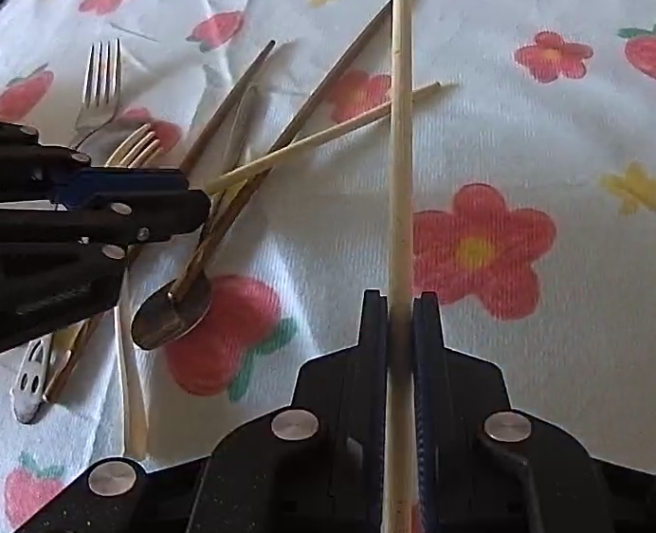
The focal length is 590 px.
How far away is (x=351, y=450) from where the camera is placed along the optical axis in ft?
0.274

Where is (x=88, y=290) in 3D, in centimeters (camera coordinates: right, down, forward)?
(-6.8, 0.9, 15.8)

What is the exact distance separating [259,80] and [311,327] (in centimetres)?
14.0

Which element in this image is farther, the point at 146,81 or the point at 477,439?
the point at 146,81

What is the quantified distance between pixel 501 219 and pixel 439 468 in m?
0.148

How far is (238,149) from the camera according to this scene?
0.260 meters

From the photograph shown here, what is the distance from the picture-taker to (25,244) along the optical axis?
0.492 ft

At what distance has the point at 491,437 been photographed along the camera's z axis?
0.262ft

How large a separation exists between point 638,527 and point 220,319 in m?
0.172

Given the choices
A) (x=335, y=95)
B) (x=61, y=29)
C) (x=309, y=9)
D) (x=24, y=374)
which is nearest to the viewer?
(x=24, y=374)

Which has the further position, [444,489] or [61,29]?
[61,29]

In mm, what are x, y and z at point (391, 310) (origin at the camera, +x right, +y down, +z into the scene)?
(13, 9, 124)

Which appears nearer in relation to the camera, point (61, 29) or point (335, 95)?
point (335, 95)

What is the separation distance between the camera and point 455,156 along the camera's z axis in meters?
0.229

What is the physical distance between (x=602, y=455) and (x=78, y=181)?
19.9cm

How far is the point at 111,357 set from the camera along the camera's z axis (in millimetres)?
221

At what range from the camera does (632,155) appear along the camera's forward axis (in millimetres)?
208

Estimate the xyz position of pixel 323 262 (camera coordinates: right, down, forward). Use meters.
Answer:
(-0.002, -0.002, 0.220)

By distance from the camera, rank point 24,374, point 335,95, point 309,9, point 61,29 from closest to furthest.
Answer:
1. point 24,374
2. point 335,95
3. point 309,9
4. point 61,29

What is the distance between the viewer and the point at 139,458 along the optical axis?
0.196 metres

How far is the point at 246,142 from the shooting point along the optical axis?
10.29 inches

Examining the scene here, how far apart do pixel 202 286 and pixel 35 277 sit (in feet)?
0.283

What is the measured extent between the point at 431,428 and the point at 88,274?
0.112m
